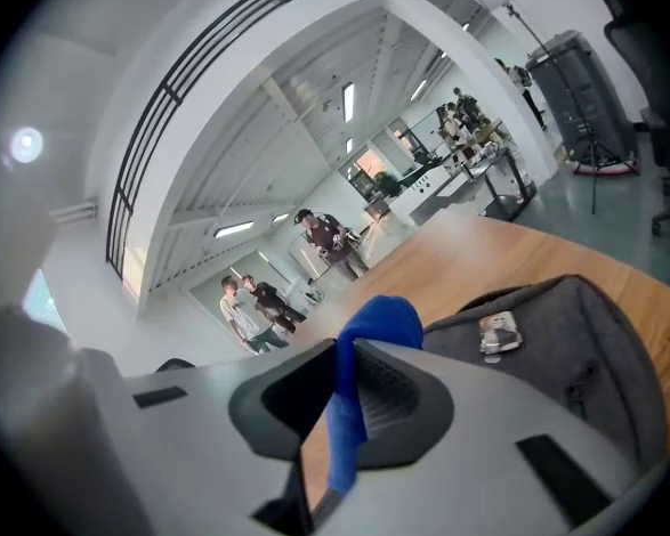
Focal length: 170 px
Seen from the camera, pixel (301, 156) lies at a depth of 3.57 meters.
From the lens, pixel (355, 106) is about 2.95 meters away.
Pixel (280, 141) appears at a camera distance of 2.45 meters.
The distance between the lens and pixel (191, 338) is 2.79 meters.
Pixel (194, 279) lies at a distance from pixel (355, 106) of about 5.55 meters.
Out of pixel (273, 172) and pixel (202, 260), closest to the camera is pixel (273, 172).
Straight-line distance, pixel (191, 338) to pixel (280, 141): 4.06 meters.
